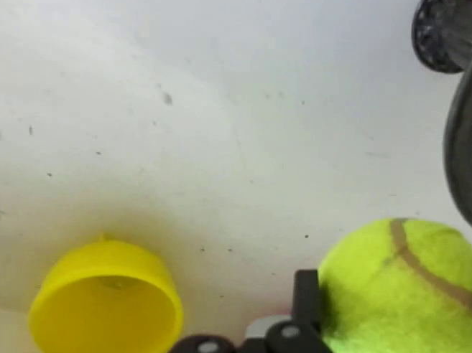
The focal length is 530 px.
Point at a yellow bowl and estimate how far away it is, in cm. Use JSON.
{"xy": [107, 310], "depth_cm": 23.8}
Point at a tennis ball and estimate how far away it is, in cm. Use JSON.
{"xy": [407, 326], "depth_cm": 14.4}
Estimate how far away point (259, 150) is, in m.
0.224
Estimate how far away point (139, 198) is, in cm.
22.3
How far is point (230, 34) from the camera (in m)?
0.192
